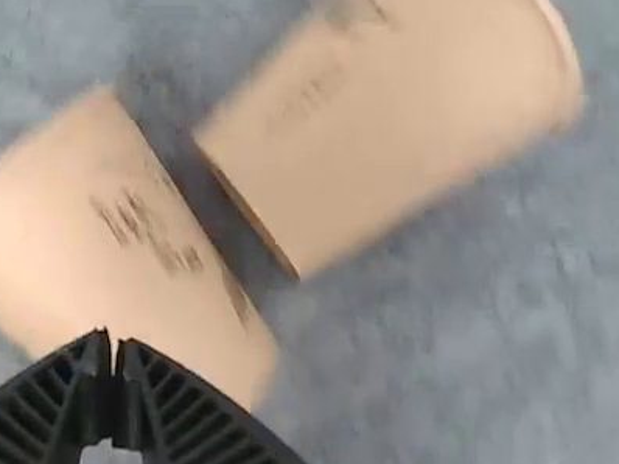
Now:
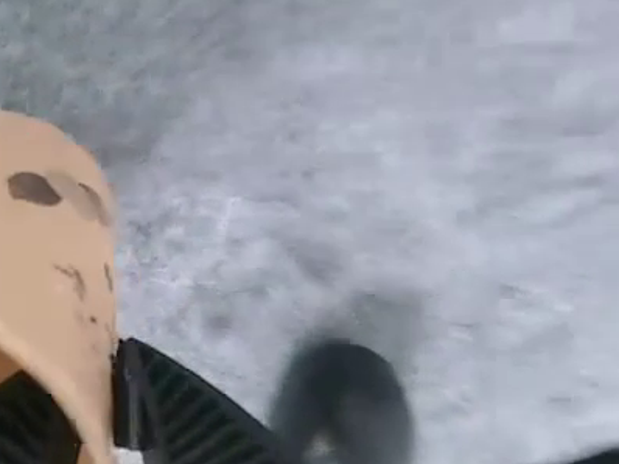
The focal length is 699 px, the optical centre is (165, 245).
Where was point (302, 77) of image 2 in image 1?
out of view
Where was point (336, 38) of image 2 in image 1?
out of view
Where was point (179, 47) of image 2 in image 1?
out of view
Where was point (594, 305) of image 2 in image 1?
out of view
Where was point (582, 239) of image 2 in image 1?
out of view
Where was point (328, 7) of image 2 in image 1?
out of view
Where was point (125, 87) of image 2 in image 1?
out of view
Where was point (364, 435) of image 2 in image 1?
out of view
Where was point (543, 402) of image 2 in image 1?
out of view
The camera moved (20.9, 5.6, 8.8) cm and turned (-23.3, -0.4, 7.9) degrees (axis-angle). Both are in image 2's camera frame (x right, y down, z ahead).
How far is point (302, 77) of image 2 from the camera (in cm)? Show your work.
In image 1: out of view, so can't triangulate
Depth ≈ 18.7 cm
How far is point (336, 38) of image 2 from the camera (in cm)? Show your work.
In image 1: out of view, so can't triangulate
Depth ≈ 18.4 cm
